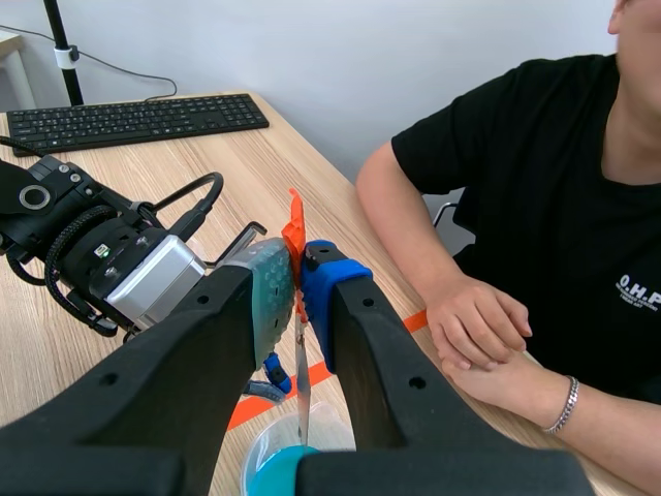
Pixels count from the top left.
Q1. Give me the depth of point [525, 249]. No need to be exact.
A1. Approximately 57 cm

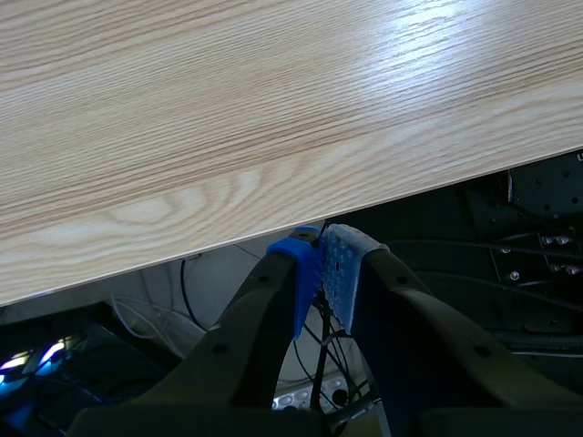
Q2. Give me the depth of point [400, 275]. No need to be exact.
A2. Approximately 9 cm

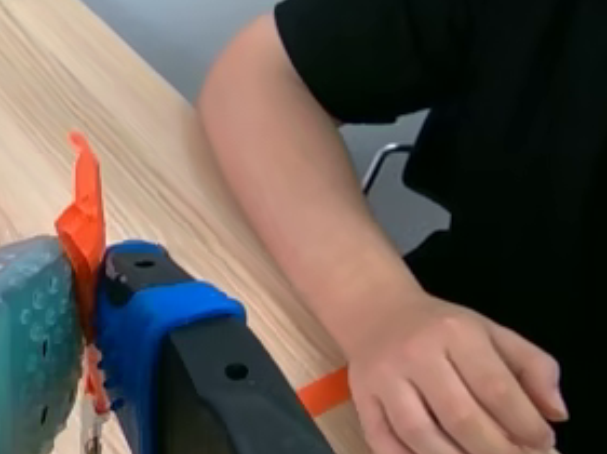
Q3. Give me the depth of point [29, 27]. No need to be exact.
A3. Approximately 71 cm

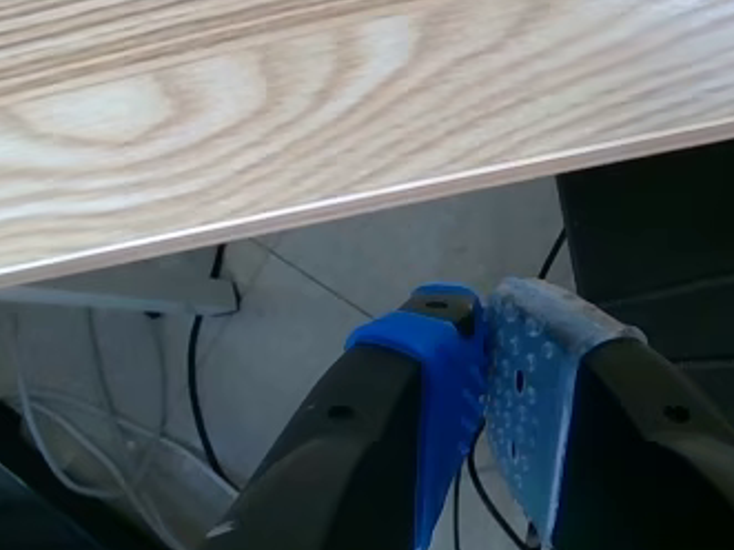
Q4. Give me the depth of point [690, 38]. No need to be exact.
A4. Approximately 16 cm

